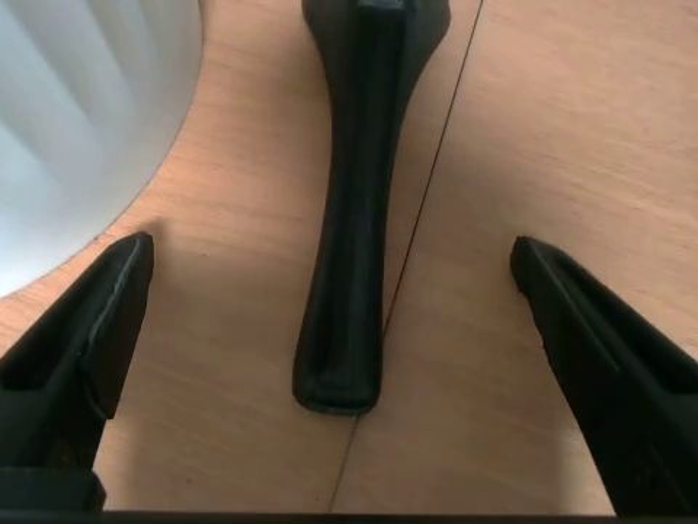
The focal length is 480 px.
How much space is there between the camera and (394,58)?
144 millimetres

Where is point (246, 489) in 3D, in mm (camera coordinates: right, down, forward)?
(-28, 63, 128)

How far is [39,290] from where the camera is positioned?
13.1 cm

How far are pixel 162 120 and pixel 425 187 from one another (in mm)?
83

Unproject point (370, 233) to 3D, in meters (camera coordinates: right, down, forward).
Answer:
(0.005, -0.008, 0.137)

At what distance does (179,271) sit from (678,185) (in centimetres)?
15.5

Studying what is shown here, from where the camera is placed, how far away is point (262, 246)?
0.143 meters

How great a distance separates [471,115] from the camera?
0.159 m

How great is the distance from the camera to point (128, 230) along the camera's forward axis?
139 mm

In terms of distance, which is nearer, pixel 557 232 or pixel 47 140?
pixel 47 140

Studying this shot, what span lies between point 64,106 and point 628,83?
17.0cm

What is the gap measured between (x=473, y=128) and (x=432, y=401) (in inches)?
3.40

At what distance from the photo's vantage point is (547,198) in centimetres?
15.4

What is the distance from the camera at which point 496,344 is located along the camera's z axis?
144mm

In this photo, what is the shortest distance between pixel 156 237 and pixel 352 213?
6.0 cm

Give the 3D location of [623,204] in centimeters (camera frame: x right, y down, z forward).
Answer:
(8.3, -1.8, 15.4)

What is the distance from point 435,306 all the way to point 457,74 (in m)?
0.078

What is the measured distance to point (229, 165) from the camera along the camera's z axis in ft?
0.484

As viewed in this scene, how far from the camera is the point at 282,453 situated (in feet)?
0.431
